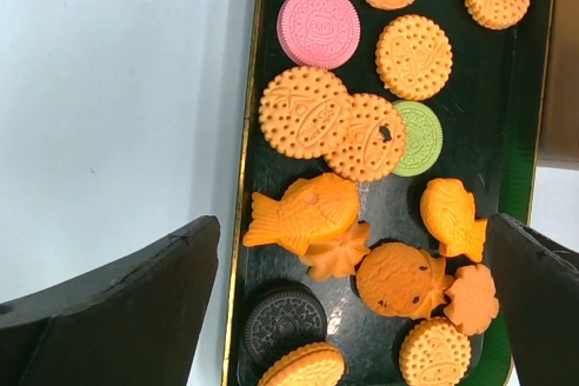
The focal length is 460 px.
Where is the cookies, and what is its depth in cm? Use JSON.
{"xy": [330, 120], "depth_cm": 23.6}
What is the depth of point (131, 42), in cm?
22.2
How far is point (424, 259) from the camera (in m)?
0.27
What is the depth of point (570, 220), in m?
0.34
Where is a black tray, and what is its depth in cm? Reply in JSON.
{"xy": [238, 238], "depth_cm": 22.5}
